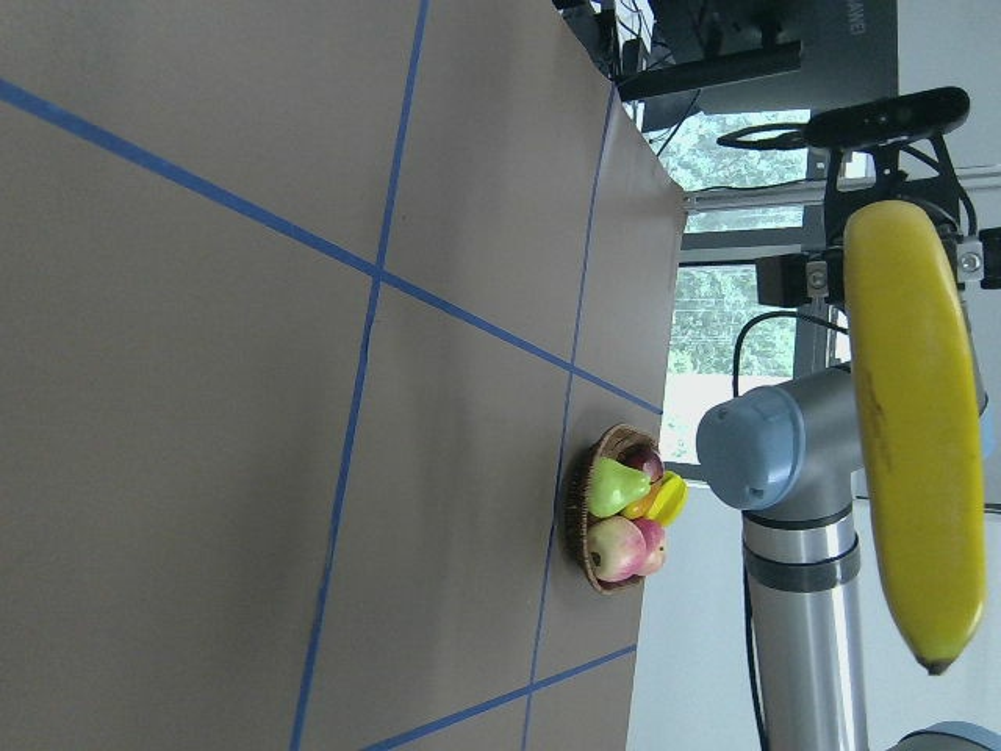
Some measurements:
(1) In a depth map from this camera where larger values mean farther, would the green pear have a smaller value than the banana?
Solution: No
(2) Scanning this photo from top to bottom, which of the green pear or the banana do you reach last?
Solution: The green pear
